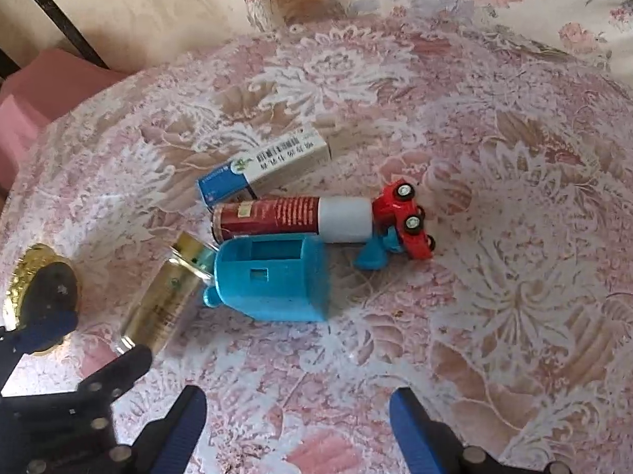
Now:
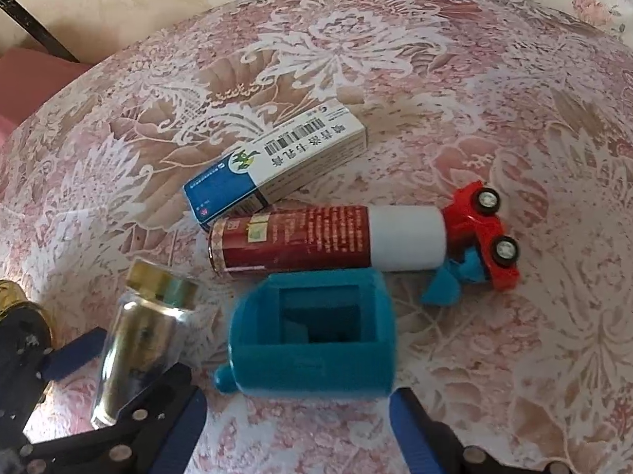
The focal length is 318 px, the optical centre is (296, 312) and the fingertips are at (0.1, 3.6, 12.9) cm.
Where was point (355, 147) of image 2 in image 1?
[320, 158]
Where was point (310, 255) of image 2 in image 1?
[278, 227]
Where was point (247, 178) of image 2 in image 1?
[242, 177]
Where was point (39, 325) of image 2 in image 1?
[70, 278]
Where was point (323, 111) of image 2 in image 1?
[299, 133]
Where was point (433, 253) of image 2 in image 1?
[364, 229]
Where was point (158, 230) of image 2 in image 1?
[175, 213]
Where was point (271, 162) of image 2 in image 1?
[259, 166]
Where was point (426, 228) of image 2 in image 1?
[358, 211]
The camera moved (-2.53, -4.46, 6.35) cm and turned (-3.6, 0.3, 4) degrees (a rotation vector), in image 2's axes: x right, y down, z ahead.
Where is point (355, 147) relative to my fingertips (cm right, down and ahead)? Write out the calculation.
Match in image 1: (320, 158)
Lens distortion: too large to triangulate
Depth ≈ 16.7 cm
Right of the camera ≈ 3.4 cm
Down from the camera ≈ -9.8 cm
Offset = (right, down, depth) - fingertips = (3.4, -9.8, 16.7) - (0.1, 3.6, 12.9) = (3.3, -13.4, 3.8) cm
Between the fingers? no
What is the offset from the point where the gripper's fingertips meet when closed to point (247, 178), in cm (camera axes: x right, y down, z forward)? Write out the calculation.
Match in image 1: (242, 177)
Lens distortion: too large to triangulate
Depth ≈ 16.4 cm
Right of the camera ≈ -2.7 cm
Down from the camera ≈ -7.4 cm
Offset = (right, down, depth) - fingertips = (-2.7, -7.4, 16.4) - (0.1, 3.6, 12.9) = (-2.8, -11.0, 3.5) cm
Between the fingers? no
